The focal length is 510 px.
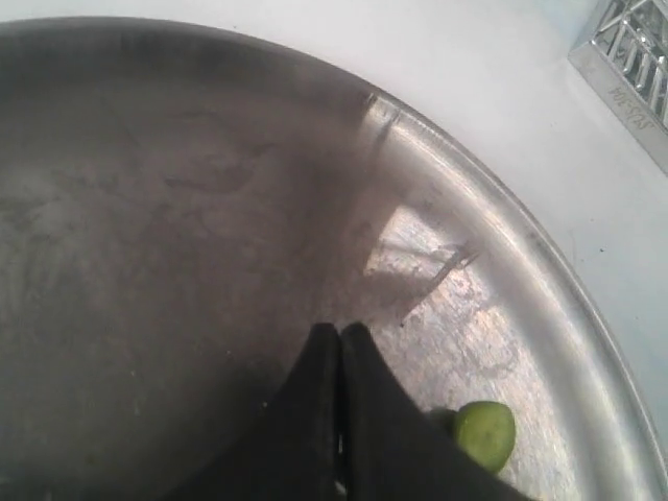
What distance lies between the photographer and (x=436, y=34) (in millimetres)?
237

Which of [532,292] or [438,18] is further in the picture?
[438,18]

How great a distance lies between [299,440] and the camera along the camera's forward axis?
0.072 metres

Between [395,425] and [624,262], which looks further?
[624,262]

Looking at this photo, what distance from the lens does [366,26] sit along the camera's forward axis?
209mm

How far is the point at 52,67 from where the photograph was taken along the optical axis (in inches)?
4.89

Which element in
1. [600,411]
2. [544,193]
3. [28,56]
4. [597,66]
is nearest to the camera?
[28,56]

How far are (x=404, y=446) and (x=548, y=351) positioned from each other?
126 mm

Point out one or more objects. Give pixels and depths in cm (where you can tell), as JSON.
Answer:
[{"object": "steel plate", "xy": [157, 210]}, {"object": "holder", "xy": [631, 51]}, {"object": "green chilli", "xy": [486, 433], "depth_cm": 14.0}]

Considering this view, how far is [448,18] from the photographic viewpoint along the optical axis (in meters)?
0.250

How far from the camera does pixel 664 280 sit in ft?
0.836

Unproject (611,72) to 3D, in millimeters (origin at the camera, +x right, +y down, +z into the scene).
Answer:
(163, -91, 305)

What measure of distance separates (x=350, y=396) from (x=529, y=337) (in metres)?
0.112

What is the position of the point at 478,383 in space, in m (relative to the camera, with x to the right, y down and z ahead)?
(0.045, 0.048, 0.158)

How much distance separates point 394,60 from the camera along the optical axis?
0.209 meters

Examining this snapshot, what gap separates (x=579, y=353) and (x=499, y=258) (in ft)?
0.139

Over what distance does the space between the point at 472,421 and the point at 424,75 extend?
0.139 metres

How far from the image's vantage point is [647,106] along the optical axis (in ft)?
1.003
